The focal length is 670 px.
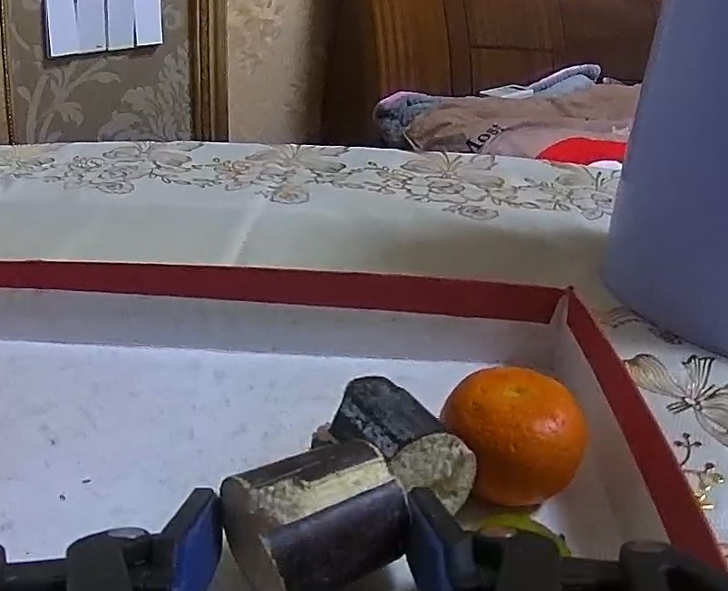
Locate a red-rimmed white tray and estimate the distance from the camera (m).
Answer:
(198, 281), 0.255 m

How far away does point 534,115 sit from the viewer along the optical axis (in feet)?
3.66

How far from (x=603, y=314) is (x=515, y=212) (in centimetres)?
14.0

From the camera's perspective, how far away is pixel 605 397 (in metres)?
0.21

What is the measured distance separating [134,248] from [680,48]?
0.30m

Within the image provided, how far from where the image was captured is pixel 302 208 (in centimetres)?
42.0

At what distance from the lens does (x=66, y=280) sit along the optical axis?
0.25m

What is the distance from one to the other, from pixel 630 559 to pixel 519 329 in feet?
0.59

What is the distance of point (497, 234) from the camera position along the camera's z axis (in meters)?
0.41

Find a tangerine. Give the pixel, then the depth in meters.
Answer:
[515, 438], 0.181 meters

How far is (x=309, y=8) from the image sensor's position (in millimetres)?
1133

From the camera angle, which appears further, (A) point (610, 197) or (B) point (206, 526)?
(A) point (610, 197)

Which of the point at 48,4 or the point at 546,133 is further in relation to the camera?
the point at 546,133

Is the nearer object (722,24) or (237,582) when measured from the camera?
(237,582)

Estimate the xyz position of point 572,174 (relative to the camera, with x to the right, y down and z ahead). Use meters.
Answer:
(0.176, -0.103, 0.546)

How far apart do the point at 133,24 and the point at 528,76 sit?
2.882ft

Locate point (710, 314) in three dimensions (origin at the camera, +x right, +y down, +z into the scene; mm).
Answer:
(167, 7, 295)

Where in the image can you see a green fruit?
[519,525]

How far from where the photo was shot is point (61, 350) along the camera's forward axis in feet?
0.83

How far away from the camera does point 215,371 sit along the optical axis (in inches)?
9.80
